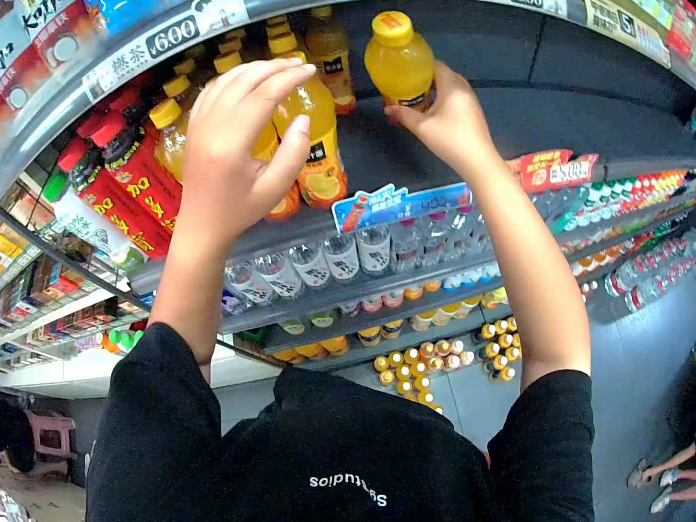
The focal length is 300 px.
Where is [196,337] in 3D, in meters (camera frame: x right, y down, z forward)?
(-0.150, 0.074, 0.257)

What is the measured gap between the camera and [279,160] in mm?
176

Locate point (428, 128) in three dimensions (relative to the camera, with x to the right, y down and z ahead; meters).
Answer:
(0.078, -0.129, 0.259)

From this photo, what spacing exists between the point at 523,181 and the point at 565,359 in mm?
287

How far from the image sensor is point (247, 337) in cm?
87.4

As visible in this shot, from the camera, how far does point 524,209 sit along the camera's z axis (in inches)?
9.48

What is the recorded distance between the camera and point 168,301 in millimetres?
233

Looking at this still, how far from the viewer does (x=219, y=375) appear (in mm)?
984

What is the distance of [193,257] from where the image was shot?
8.18 inches

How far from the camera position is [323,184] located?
34.4cm

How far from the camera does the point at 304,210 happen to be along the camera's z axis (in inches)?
15.27

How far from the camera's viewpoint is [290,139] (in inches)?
6.92

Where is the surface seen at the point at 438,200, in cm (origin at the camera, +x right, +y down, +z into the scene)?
(12.5, -8.5, 39.3)
